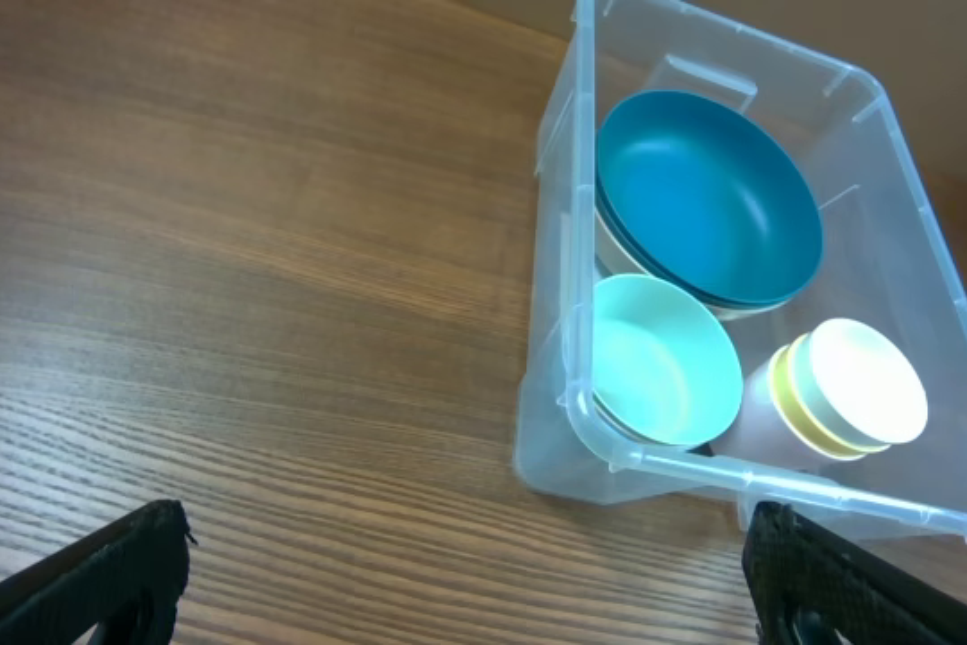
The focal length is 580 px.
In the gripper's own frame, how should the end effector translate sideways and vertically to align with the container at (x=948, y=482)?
right by 0.287m, then down by 0.166m
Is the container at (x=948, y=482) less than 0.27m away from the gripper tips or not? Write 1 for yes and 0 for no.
0
